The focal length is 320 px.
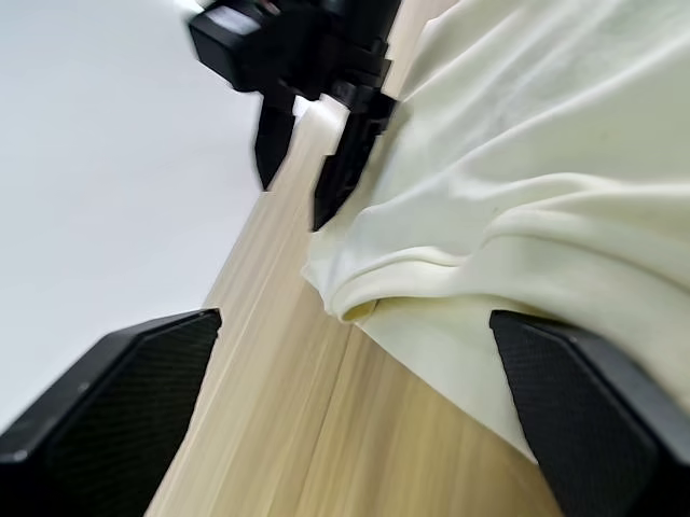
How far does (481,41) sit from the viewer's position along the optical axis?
7.33 inches

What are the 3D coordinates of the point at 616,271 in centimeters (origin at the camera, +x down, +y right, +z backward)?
(-0.2, 6.0, -7.4)

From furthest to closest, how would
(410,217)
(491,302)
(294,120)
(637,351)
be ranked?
(294,120), (410,217), (491,302), (637,351)

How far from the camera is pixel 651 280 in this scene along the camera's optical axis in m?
0.070

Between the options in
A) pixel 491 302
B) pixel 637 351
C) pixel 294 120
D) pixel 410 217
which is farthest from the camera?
pixel 294 120

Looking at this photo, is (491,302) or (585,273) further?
(491,302)

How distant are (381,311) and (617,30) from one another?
0.479 feet

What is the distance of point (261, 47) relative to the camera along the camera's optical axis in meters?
0.155

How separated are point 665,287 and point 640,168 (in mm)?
32

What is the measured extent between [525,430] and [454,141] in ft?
0.423

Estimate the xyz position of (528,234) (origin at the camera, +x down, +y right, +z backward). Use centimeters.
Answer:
(-1.3, 4.8, -8.8)

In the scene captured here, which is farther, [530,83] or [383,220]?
[383,220]

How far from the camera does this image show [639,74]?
0.275 ft

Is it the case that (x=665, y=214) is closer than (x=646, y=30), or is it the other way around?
(x=665, y=214)

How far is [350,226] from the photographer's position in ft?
0.704

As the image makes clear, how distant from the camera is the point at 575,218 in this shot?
8.0 centimetres

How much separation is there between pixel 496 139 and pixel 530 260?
0.057 meters

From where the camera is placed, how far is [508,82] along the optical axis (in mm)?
137

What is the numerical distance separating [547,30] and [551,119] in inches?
3.18

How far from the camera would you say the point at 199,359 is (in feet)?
0.286

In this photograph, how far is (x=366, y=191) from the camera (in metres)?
0.229

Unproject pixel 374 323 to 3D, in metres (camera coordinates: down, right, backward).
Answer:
(0.021, 0.012, -0.159)

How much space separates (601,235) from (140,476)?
111 mm
